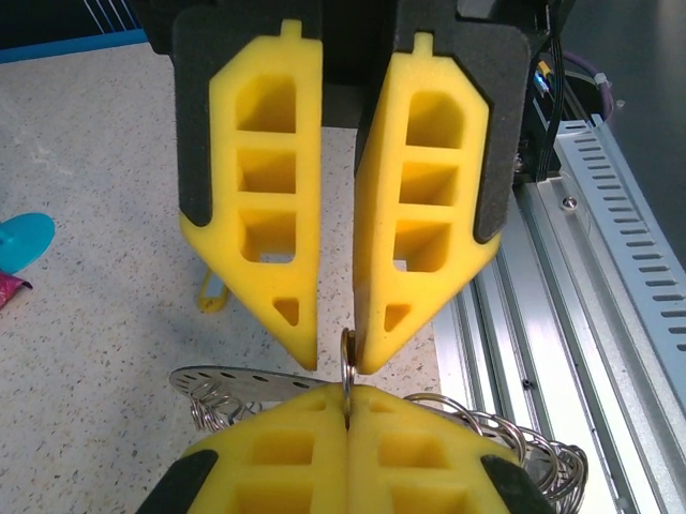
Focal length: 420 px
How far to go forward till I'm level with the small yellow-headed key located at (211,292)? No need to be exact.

8 inches

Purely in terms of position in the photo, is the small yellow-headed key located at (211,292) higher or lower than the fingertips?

higher

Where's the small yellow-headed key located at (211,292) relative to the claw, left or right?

left

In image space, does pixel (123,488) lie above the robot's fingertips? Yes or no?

no

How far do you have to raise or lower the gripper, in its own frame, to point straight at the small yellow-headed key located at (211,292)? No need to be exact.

down by 4 inches

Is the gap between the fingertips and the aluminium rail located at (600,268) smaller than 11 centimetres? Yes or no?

no

